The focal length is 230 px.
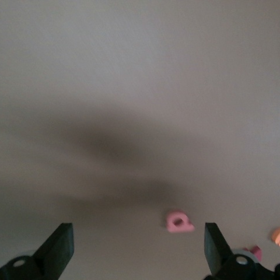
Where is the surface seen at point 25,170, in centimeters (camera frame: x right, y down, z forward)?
(-11.4, 3.1, 23.3)

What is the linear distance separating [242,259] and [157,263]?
20.7cm

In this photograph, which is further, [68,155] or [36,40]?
[68,155]

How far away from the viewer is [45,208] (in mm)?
245

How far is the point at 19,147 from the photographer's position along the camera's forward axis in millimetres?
227

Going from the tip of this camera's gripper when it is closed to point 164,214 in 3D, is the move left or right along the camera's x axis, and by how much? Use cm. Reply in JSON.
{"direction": "right", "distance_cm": 2.9}

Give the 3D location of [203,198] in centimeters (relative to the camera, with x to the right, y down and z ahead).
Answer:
(7.7, 7.0, 26.6)

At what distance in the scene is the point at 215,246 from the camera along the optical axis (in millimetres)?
117

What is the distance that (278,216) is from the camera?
287 mm

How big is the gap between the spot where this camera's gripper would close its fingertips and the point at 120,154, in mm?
93

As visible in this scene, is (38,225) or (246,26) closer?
(246,26)

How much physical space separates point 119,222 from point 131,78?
0.159m

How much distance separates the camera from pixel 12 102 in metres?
0.217

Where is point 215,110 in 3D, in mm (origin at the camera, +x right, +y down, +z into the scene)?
(82, -32, 242)

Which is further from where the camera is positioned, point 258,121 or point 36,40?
point 258,121

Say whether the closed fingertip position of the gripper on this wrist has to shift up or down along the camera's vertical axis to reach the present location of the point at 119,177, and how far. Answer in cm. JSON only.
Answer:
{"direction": "up", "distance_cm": 2.3}

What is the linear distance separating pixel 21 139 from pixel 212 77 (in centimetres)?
20.2

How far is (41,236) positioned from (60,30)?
8.35 inches

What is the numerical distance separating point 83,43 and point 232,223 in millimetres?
268

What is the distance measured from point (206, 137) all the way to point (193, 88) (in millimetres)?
57

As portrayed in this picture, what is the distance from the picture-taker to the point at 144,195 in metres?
0.255

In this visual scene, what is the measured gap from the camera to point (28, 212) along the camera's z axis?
0.798 feet

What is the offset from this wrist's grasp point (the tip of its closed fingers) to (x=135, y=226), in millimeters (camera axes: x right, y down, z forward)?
(-5, 37, 100)

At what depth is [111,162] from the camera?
24.2cm

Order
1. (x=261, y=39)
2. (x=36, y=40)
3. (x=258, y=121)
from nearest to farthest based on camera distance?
(x=36, y=40) → (x=261, y=39) → (x=258, y=121)

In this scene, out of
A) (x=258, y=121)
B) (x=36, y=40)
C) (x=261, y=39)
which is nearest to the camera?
(x=36, y=40)

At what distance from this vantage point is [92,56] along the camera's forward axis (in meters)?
0.215
